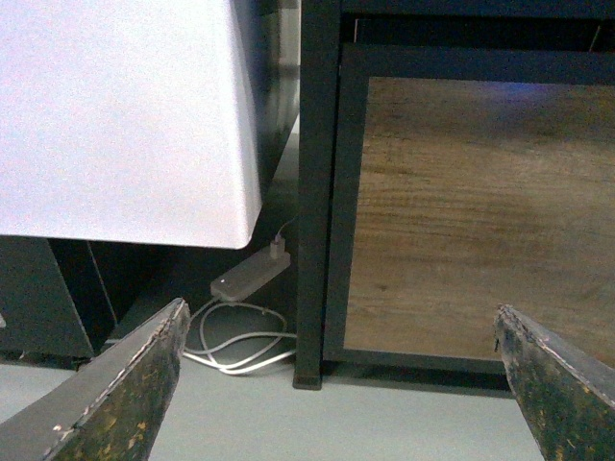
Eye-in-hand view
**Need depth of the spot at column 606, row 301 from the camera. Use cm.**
49.3cm

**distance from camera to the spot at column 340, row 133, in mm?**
404mm

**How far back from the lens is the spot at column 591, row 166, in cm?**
40.1cm

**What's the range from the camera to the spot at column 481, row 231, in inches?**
17.9in

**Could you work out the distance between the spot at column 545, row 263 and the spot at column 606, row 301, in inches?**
4.4in

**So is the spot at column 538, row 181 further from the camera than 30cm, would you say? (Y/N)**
Y

